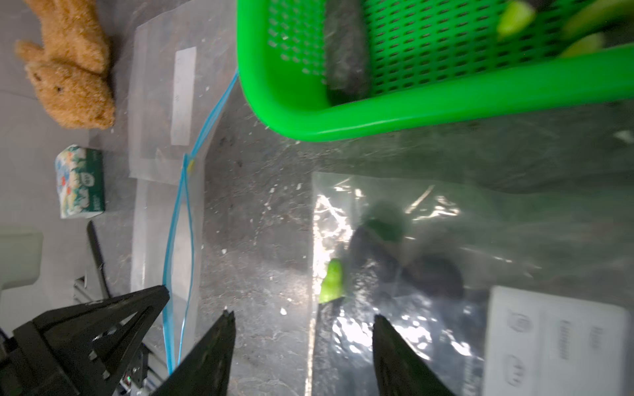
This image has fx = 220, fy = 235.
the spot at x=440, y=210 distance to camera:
7 inches.
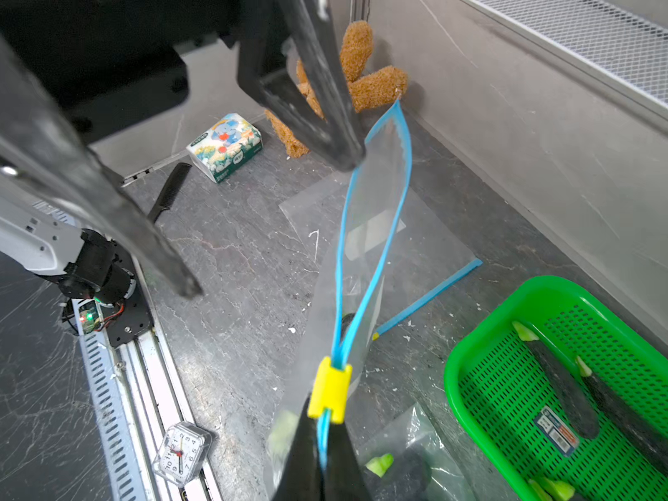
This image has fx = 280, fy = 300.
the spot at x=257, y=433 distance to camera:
16 inches.
